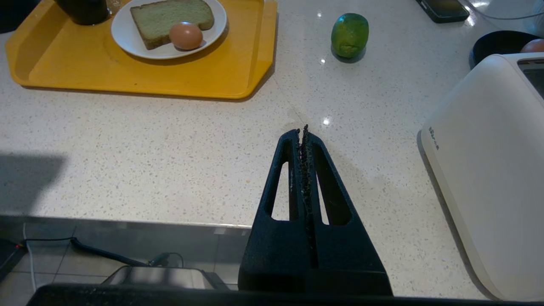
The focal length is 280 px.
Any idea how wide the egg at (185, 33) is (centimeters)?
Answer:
approximately 5.5 cm
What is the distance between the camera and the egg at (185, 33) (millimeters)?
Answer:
approximately 442 mm
